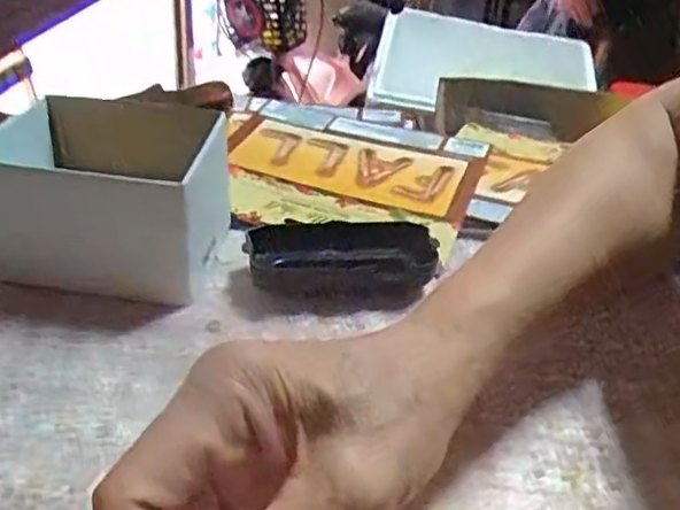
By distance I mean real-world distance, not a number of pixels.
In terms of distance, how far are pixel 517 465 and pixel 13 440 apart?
0.223m

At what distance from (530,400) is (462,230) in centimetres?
14.7

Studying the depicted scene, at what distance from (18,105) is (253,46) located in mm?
540

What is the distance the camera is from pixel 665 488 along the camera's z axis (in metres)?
0.301

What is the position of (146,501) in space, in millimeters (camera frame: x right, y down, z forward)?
(-53, 68, 187)

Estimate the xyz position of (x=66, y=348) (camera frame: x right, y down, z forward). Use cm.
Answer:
(-14.0, 4.8, 34.8)

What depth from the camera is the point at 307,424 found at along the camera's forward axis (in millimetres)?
207

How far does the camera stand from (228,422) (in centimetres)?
20.1

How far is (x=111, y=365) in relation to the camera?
340 mm

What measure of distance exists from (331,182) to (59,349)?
0.219 meters

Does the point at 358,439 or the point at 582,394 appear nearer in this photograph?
the point at 358,439

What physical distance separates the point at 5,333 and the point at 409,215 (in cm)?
25.4

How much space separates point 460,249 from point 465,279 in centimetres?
16.5

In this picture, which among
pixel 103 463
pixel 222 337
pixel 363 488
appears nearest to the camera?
pixel 363 488

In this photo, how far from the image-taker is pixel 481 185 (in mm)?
497

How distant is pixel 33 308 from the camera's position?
1.200 ft

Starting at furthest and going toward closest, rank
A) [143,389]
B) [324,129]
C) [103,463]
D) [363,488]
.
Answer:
[324,129] → [143,389] → [103,463] → [363,488]

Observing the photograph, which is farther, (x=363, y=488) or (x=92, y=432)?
(x=92, y=432)

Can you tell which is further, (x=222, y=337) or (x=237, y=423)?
(x=222, y=337)

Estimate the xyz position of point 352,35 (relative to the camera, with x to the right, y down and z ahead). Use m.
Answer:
(0.033, -0.602, 1.870)

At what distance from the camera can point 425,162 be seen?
0.511 m

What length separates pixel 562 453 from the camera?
12.29 inches

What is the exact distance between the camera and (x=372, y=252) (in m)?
0.416
